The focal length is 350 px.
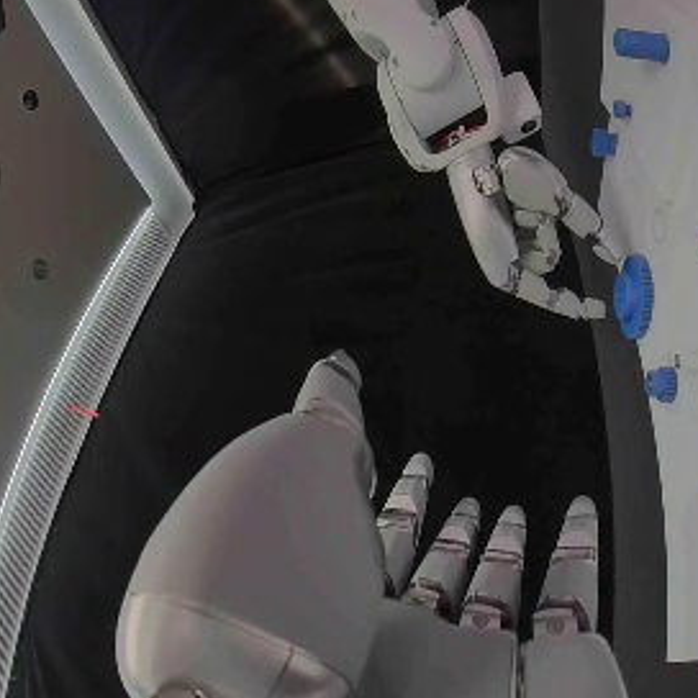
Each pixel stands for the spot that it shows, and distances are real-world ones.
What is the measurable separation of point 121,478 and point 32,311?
0.65m

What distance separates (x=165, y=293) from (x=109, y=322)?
0.28 meters

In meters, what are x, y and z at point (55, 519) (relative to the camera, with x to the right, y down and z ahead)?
(-1.184, 0.525, 0.991)

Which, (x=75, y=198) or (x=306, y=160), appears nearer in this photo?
(x=75, y=198)

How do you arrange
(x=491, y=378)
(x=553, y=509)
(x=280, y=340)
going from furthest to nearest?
1. (x=280, y=340)
2. (x=491, y=378)
3. (x=553, y=509)

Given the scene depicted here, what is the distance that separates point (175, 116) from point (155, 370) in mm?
1031

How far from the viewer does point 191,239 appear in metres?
1.58

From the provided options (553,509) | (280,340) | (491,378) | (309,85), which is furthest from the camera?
(309,85)

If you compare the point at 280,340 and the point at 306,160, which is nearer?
the point at 280,340

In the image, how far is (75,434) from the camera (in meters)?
1.11

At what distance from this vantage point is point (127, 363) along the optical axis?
1.28 meters

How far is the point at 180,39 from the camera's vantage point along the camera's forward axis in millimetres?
1165

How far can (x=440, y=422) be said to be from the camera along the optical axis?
722 mm

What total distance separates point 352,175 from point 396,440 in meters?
0.93

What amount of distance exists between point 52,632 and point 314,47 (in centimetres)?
199.2

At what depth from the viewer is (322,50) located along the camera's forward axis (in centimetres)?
116.5

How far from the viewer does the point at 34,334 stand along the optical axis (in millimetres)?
978

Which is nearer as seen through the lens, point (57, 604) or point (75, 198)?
point (57, 604)

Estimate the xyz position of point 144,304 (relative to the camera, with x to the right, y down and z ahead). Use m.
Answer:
(-0.964, -0.189, 1.453)

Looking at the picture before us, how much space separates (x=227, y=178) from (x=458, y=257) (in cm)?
130.1

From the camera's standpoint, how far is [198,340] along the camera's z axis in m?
1.16

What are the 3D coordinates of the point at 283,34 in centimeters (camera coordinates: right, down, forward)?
(-24.0, -99.2, 113.6)

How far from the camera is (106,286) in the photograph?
4.177 ft
